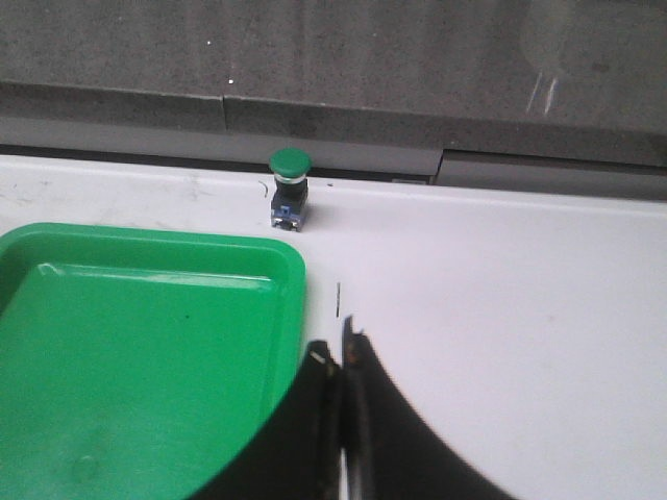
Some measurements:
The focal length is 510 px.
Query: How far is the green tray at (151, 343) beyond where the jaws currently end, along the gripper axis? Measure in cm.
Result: Roughly 25.2 cm.
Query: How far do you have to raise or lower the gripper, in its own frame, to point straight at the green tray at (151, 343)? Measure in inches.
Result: Down 5.9 in.
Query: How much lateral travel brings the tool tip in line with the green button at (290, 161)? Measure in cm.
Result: Left 4.2 cm.
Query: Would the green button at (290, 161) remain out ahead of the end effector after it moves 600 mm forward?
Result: No.
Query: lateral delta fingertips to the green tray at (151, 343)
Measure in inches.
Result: Left 5.7 in.
